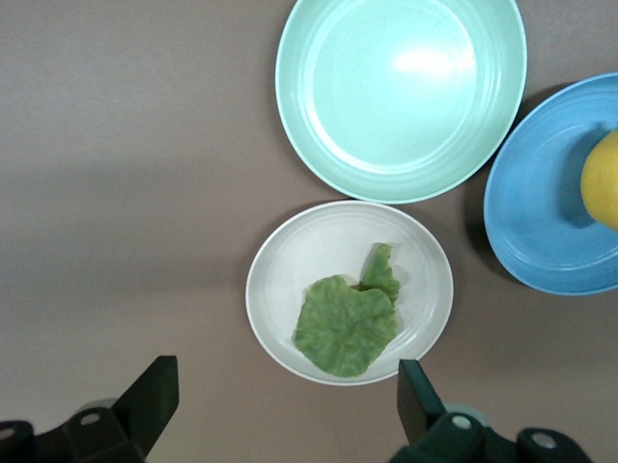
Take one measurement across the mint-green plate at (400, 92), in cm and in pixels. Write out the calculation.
Physical size ≈ 19.5 cm
Edge pixels: (277, 101), (519, 101)
Size in the image = 519 − 277 = 242 px
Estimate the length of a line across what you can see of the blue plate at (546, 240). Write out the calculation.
Physical size ≈ 17.7 cm
Edge pixels: (550, 97), (550, 292)
Size in the image = 292 − 97 = 195 px
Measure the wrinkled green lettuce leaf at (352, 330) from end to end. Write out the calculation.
Physical size ≈ 9.6 cm
Edge pixels: (300, 313), (388, 342)
Size in the image = √((388 − 300)² + (342 − 313)²) = 93 px
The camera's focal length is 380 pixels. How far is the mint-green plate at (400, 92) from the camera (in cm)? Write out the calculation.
Depth = focal length × physical size / size in the image = 380 × 19.5 / 242 = 30.6 cm
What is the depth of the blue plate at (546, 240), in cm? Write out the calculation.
Depth = focal length × physical size / size in the image = 380 × 17.7 / 195 = 34.5 cm
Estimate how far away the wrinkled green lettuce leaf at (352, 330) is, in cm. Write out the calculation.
Depth = focal length × physical size / size in the image = 380 × 9.6 / 93 = 39.2 cm
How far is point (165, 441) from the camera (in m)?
0.45
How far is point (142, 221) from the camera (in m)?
0.36
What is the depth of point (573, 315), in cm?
39.2
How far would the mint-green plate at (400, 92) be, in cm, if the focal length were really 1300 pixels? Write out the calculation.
Depth = focal length × physical size / size in the image = 1300 × 19.5 / 242 = 104.8 cm
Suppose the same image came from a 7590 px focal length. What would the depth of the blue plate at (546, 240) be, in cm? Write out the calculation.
Depth = focal length × physical size / size in the image = 7590 × 17.7 / 195 = 688.9 cm
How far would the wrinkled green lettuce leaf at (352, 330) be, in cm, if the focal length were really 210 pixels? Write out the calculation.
Depth = focal length × physical size / size in the image = 210 × 9.6 / 93 = 21.7 cm
